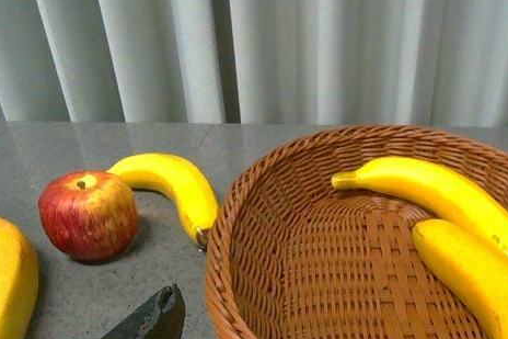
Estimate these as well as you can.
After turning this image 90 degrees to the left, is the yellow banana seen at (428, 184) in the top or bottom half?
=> top
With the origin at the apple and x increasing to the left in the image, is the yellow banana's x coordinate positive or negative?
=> negative
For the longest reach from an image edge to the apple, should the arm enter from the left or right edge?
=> right
